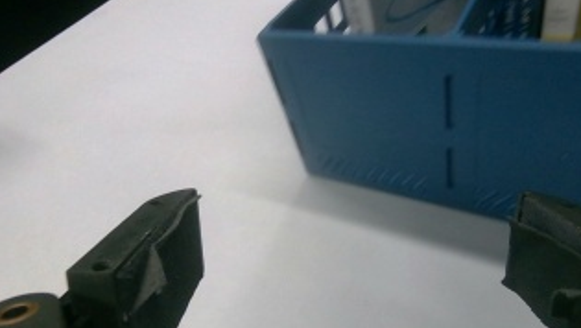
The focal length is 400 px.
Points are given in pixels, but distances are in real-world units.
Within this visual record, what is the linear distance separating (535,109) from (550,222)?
71 mm

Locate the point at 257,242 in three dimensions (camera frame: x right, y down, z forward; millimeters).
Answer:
(-17, 42, 213)

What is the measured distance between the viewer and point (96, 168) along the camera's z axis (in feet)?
1.015

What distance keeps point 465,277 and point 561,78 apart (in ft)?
0.291

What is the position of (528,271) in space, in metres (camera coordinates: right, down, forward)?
(0.053, 0.024, 0.084)

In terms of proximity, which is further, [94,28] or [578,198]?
[94,28]

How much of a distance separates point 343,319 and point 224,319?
0.057 meters

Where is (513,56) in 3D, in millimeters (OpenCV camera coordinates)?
(71, -34, 125)

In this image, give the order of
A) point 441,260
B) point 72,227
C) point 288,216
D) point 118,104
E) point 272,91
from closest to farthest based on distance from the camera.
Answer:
1. point 441,260
2. point 288,216
3. point 72,227
4. point 272,91
5. point 118,104

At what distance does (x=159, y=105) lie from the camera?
0.349m

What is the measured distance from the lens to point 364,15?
0.716 ft

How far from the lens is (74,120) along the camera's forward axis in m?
0.376

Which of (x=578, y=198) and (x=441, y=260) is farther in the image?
(x=441, y=260)

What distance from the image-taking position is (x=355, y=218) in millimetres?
205

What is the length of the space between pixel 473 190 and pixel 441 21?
0.127m

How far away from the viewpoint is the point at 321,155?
21.6 centimetres

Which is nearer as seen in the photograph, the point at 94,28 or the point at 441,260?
the point at 441,260

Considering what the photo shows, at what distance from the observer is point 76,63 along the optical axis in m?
0.474

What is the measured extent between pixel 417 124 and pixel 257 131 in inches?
5.52

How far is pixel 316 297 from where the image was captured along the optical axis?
7.10 inches

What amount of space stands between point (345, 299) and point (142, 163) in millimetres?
188

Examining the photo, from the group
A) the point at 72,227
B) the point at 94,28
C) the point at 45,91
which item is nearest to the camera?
the point at 72,227

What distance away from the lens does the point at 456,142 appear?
0.161m
